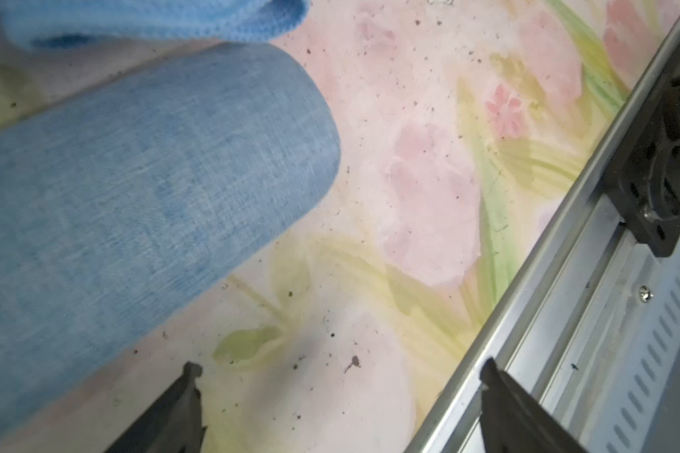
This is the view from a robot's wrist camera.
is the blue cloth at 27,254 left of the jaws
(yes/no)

yes

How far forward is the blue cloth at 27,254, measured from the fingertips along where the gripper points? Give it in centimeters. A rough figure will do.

approximately 1 cm

